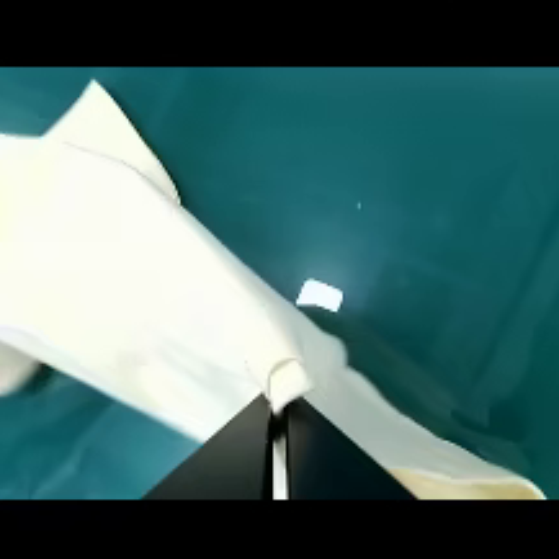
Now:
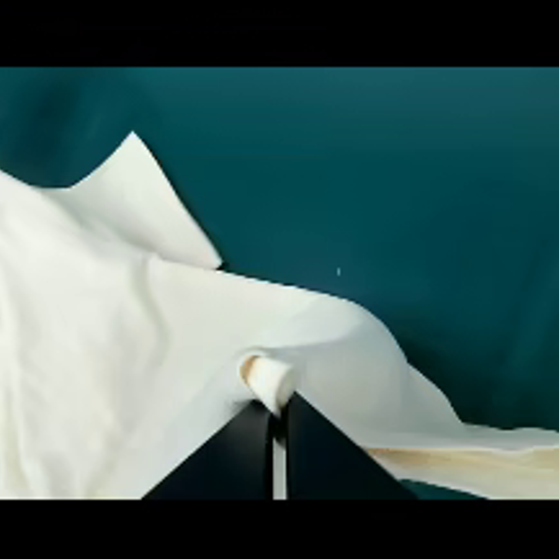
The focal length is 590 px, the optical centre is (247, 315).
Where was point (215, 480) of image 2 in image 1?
on the gripper
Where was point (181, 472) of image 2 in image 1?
on the gripper
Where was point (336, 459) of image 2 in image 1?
on the gripper
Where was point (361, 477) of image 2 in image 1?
on the gripper
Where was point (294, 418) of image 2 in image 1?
on the gripper
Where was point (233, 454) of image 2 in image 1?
on the gripper
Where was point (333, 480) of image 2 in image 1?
on the gripper
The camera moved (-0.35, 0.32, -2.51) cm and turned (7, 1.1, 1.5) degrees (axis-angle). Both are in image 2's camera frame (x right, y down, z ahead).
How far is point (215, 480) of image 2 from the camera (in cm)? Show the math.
In image 1: it moves with the camera, so can't triangulate
Depth by eye ≈ 11.0 cm
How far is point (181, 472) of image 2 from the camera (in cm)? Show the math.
In image 1: it moves with the camera, so can't triangulate
Depth by eye ≈ 11.3 cm
